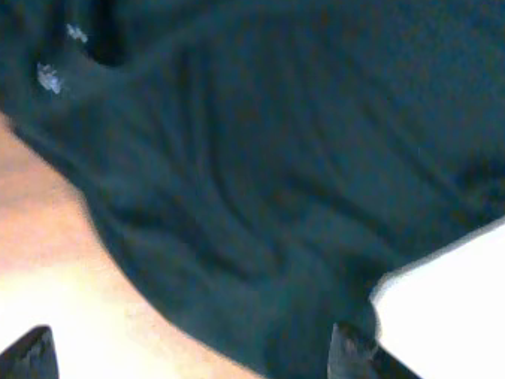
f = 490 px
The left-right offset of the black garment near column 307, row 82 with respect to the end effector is 8.3 centimetres right.
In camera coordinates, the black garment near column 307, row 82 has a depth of 36.5 centimetres.
